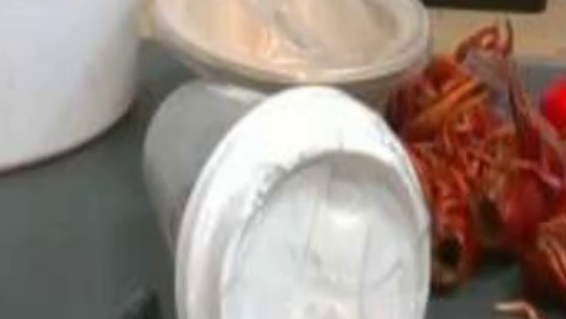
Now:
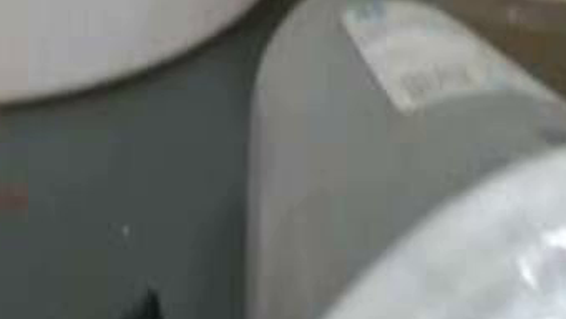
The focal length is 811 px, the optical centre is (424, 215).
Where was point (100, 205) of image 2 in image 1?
[35, 225]
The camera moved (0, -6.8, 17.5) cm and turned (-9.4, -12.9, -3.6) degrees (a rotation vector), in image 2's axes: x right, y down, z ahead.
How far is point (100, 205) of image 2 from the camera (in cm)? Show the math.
In image 1: (35, 225)
Lens distortion: small
With the camera's turn undone = (35, 225) rotated by (9.4, 12.9, 3.6) degrees = (242, 77)
Parallax in x = 242 - 100 = 142 px
Pixels from centre = 242 - 424 = -182 px
Depth = (focal length * move right - pixels from centre * move ahead) / parallax = (811 * 0 - (-182) * 17.5) / 142 = (0 - (-3185)) / 142 = 3185 / 142 = 22.4 cm
